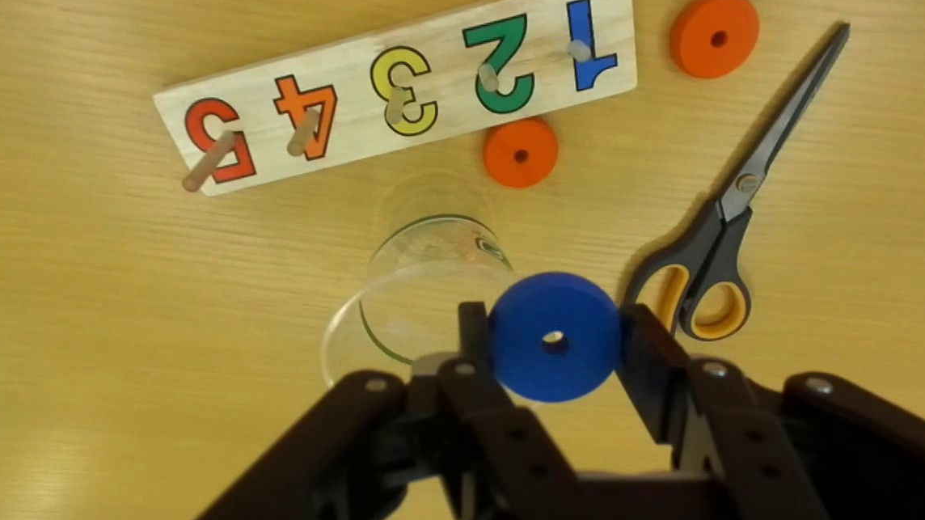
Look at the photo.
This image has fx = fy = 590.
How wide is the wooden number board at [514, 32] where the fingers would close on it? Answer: roughly 2.1 in
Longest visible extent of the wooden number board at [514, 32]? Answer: roughly 8.4 in
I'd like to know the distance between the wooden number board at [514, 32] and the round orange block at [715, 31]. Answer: roughly 3.5 in
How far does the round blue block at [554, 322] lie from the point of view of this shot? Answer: roughly 6.4 in
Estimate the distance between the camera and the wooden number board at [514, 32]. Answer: roughly 10.2 in
